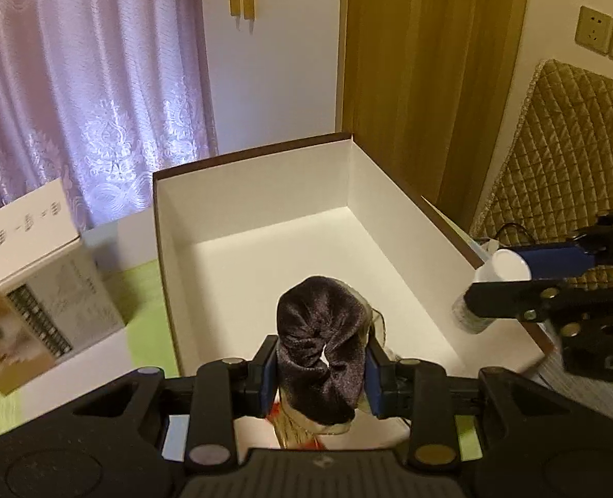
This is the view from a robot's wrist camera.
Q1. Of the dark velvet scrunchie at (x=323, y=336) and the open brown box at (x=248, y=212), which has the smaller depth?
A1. dark velvet scrunchie

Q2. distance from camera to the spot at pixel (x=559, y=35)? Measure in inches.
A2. 24.1

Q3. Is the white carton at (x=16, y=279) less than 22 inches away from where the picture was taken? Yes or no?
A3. Yes

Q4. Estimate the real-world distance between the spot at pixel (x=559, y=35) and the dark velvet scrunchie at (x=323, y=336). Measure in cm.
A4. 88.2

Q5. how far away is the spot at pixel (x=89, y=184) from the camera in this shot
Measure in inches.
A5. 50.6

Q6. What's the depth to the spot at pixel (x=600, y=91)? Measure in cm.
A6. 55.0

